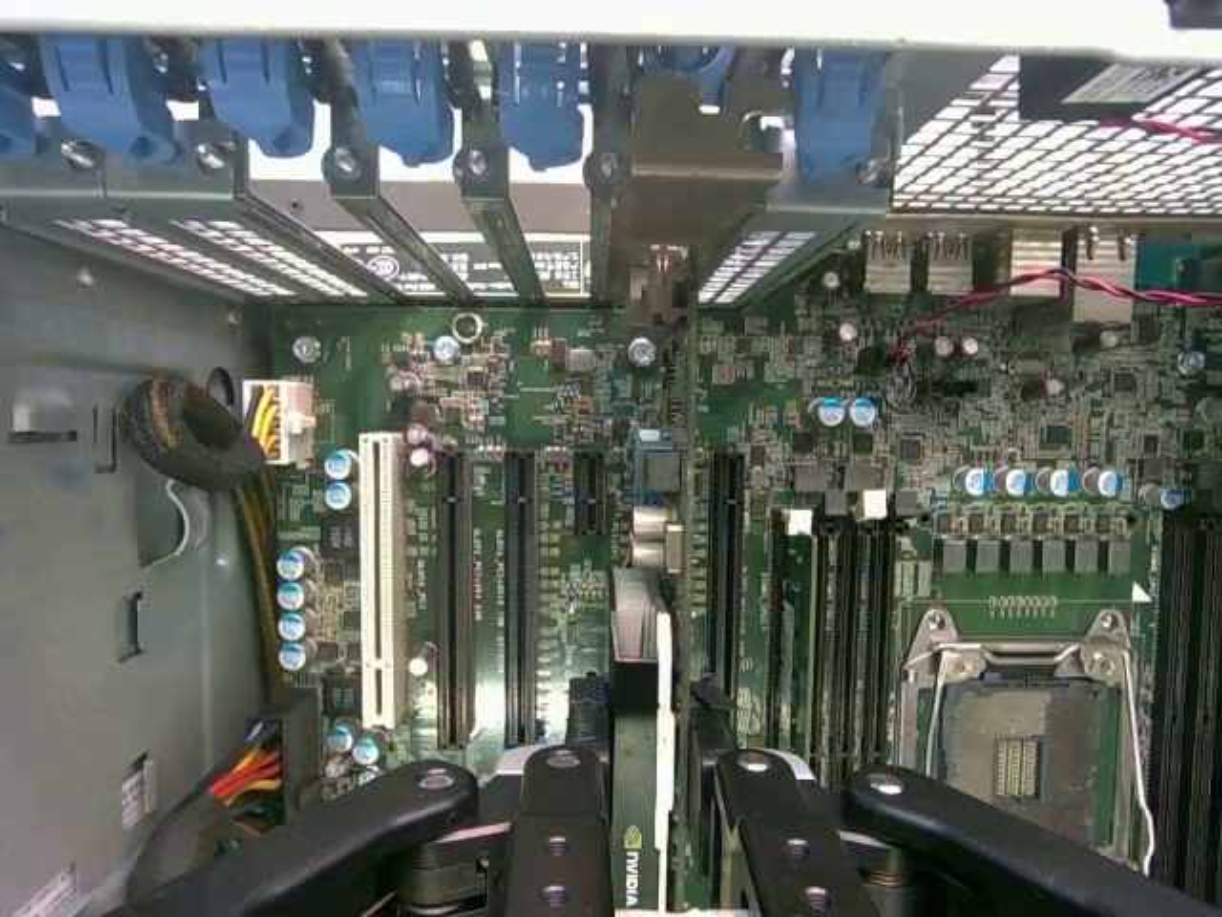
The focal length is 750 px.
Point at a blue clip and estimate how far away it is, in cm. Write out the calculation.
Location: (413, 85)
Edge pixels: (359, 108), (448, 94)
Size in pixels = sqrt((448 - 359)^2 + (108 - 94)^2) = 90 px
True size: about 1.2 cm
Depth = focal length * true size / size in pixels = 750 * 1.2 / 90 = 10.0 cm
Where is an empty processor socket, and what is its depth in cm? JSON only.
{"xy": [1011, 736], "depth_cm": 23.5}
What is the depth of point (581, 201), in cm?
12.6
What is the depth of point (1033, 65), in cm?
9.6
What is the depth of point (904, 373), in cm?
22.8
